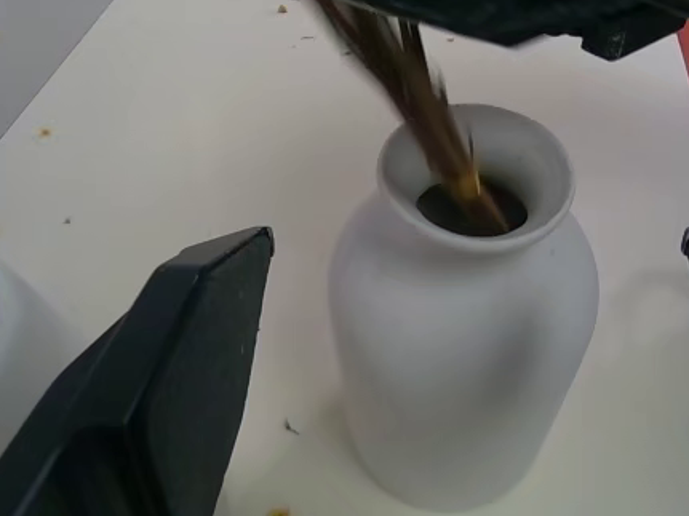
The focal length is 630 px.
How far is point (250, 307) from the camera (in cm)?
9.3
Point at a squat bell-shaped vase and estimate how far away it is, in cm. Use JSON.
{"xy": [462, 315], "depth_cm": 15.7}
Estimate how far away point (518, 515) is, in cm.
23.1
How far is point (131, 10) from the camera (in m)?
0.473
